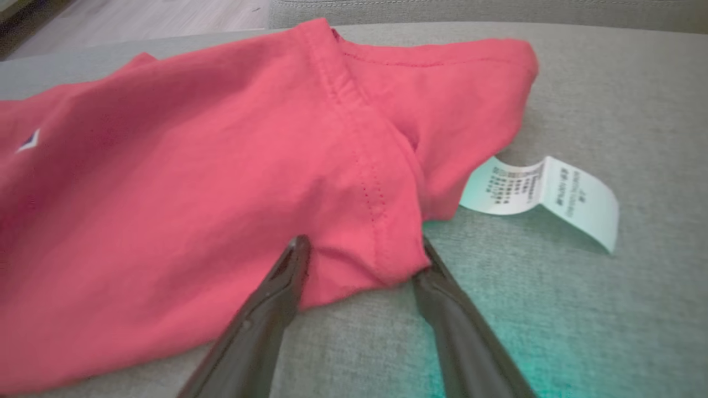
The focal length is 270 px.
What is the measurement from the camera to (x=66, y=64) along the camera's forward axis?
25.7cm
